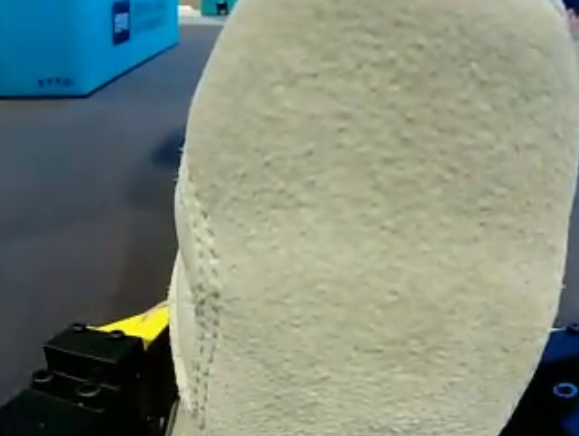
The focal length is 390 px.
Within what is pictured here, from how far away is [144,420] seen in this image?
7.1 cm

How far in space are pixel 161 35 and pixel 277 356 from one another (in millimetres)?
648

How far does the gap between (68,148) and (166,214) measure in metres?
0.133

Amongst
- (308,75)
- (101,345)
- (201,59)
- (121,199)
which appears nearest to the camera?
(308,75)

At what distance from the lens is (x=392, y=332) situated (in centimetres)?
5.3

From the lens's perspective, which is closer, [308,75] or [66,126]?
[308,75]

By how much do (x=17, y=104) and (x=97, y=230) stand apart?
0.302 m

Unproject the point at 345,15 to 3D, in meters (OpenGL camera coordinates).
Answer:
(0.007, 0.027, -0.046)

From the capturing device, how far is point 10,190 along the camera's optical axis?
209 millimetres

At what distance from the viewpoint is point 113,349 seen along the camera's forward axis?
0.235ft

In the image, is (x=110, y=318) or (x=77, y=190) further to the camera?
(x=77, y=190)

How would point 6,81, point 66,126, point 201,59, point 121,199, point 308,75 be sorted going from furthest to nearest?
point 201,59 → point 6,81 → point 66,126 → point 121,199 → point 308,75

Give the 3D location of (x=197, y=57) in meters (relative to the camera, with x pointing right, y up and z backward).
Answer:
(-0.151, 0.249, -0.562)

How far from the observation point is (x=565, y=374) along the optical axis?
0.063 meters

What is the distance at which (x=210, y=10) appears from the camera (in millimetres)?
1758

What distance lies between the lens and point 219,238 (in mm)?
57

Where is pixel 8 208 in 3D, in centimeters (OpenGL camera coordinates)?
(-17.4, -0.2, -19.2)

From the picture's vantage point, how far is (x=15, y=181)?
218 mm

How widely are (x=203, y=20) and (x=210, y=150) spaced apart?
1.981m

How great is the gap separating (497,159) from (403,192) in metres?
0.015

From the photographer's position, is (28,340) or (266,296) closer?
(266,296)

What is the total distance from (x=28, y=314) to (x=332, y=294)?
146 millimetres

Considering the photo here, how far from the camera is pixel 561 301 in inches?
5.96
